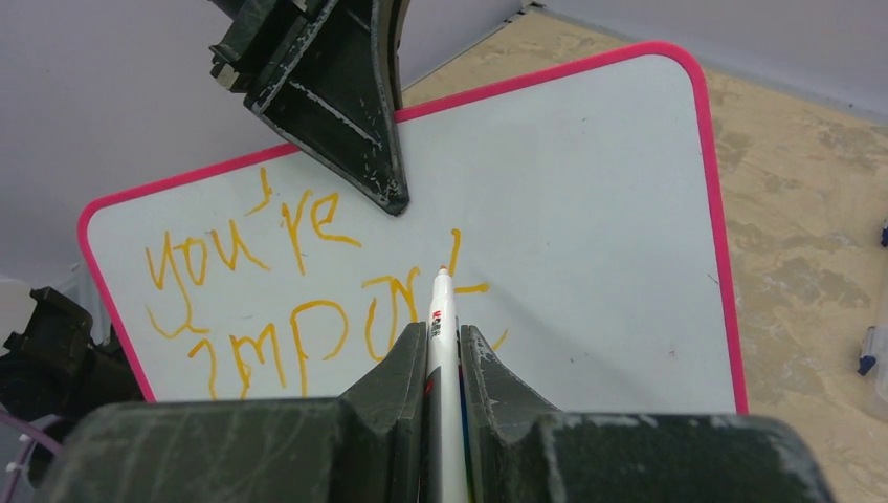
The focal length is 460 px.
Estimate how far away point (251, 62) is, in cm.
19.1
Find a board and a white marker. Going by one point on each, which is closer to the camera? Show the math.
Board: pixel (263, 277), depth: about 24.8 cm
White marker: pixel (445, 411), depth: about 10.1 cm
Comparison: 10.1 < 24.8
Closer: white marker
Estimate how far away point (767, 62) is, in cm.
50.6
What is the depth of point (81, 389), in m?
0.404
